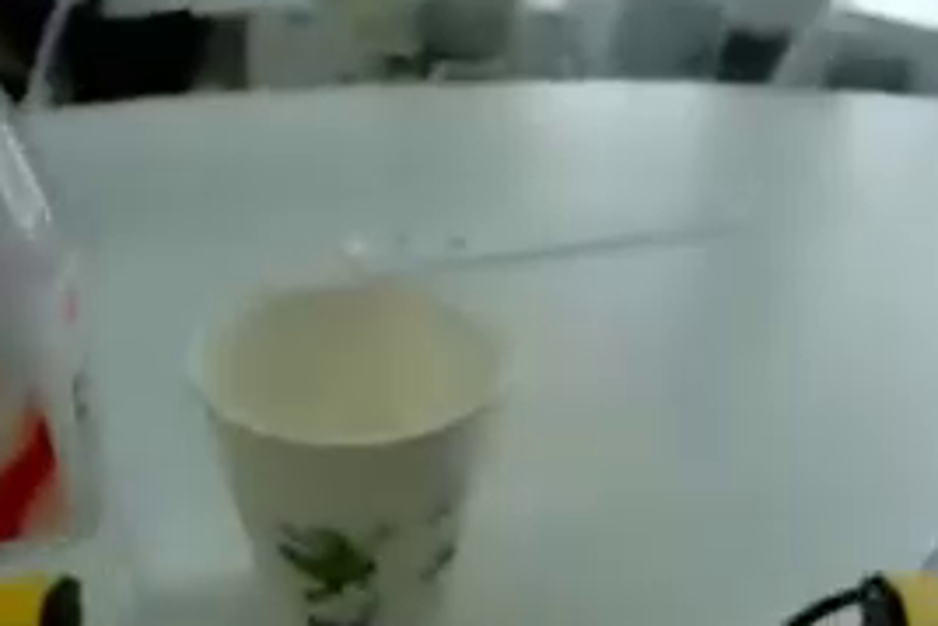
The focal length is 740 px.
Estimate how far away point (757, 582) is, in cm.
20.2
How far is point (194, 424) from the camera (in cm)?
26.4
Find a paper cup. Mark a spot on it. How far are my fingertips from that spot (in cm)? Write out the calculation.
Where the fingertips would meet: pixel (452, 558), depth ≈ 12.4 cm
Paper cup: pixel (348, 466), depth ≈ 13.9 cm
Forward = object depth - fingertip depth = 13.9 - 12.4 = 1.5 cm
Right of the fingertips ≈ -2.0 cm
Down from the fingertips ≈ -1.3 cm
Straight-line distance = √(forward² + right² + down²) = √(1.5² + (-2.0)² + (-1.3)²) = 2.8 cm
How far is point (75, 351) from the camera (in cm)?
12.8
